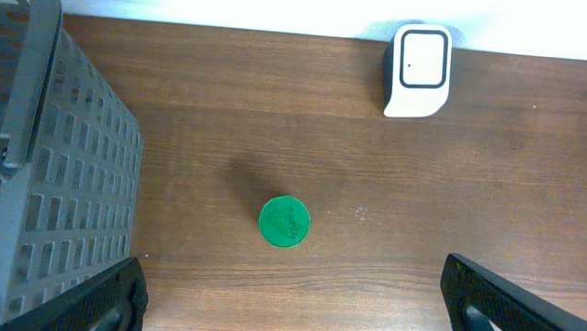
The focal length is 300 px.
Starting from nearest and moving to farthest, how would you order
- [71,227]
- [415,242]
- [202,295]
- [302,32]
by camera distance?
[71,227] → [202,295] → [415,242] → [302,32]

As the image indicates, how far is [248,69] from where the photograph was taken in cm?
51.5

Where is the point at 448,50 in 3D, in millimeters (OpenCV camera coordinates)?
(234, -173, 450)

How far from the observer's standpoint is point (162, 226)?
1.493 feet

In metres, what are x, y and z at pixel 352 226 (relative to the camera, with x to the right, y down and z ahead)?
(0.092, 0.095, 0.472)

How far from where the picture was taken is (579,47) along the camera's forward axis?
0.529 meters

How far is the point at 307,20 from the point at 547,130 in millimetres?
463

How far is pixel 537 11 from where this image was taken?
45.7cm

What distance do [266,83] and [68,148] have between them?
32.0 cm

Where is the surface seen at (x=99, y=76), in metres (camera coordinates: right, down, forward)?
(-0.200, -0.091, 0.309)

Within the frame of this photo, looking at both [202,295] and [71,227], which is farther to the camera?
[202,295]

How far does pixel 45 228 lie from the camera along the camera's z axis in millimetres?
228

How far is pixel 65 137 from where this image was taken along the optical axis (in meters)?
0.250

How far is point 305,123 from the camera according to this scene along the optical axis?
50.2 centimetres

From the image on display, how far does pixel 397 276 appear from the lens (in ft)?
1.509

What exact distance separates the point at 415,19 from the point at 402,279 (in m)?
0.414

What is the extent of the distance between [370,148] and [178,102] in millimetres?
325

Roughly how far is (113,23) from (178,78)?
15.5 cm

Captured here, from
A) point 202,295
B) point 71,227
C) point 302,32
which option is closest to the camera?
point 71,227

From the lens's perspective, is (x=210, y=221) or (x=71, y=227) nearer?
(x=71, y=227)

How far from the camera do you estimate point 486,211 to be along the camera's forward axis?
0.489 metres

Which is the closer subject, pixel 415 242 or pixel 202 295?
pixel 202 295

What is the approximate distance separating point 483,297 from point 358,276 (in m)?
0.407
